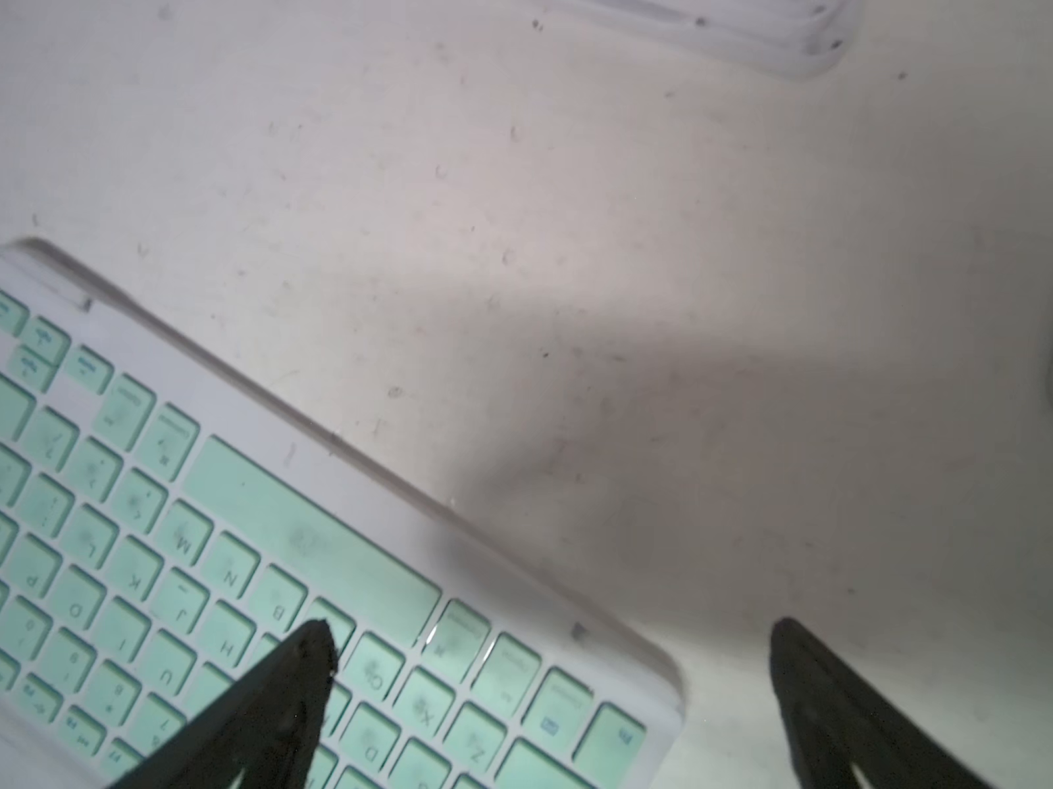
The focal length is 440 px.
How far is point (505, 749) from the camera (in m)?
0.128
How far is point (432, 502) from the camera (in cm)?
13.1
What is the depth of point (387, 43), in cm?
13.3
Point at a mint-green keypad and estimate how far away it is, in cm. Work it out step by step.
Pixel: (50, 434)
Opposite edges: (35, 461), (62, 418)
Size in the image = sqrt((62 - 35)^2 + (461 - 418)^2) = 51 px
True size ≈ 1.6 cm
Distance from the camera = focal length * true size / size in the image = 440 * 1.6 / 51 = 13.8 cm
